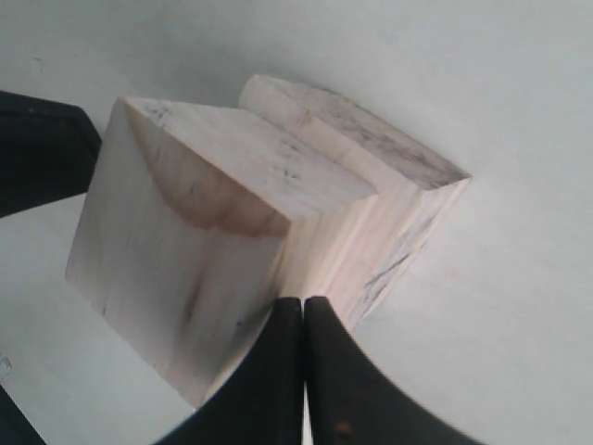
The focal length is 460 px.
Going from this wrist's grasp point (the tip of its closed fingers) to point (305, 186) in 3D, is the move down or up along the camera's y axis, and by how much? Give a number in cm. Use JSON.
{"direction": "up", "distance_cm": 3.9}

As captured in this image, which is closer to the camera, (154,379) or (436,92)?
(436,92)

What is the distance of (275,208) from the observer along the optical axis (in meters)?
0.103

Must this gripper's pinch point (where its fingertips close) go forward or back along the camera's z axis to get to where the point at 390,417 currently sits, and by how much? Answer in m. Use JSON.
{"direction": "back", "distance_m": 0.054}

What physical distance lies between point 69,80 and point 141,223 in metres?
0.276

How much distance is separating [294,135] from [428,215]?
0.061 m

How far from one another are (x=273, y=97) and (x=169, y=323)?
0.089m

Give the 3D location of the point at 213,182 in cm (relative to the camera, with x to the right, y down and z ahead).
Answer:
(-2.0, -0.5, 11.0)

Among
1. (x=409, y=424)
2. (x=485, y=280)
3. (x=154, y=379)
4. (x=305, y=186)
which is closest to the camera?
(x=409, y=424)

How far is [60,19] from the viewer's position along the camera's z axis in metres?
0.344

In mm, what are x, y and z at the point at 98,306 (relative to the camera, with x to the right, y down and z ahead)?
(-58, 30, 136)

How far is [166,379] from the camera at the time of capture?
12.5 cm

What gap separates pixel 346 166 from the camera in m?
0.157

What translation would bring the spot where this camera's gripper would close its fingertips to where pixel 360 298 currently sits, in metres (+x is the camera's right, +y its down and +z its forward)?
(0.024, 0.002, 0.054)

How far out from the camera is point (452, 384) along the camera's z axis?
0.227 m

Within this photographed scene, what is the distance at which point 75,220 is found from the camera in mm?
362

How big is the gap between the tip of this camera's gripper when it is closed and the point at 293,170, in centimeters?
4.5

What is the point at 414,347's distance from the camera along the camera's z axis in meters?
0.235

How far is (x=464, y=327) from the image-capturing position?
0.221 metres

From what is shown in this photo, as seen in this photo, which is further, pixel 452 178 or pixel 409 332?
pixel 409 332

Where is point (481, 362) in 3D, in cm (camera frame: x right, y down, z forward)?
(8.9, 7.5, 21.9)

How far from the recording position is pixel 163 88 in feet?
0.987

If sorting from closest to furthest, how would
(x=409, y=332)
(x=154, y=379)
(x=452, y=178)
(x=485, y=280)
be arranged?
(x=452, y=178) < (x=485, y=280) < (x=409, y=332) < (x=154, y=379)

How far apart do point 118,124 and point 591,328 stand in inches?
7.92

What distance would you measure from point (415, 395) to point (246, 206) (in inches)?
7.07

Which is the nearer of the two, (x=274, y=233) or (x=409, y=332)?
(x=274, y=233)

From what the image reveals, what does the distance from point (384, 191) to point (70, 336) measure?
13.25 inches
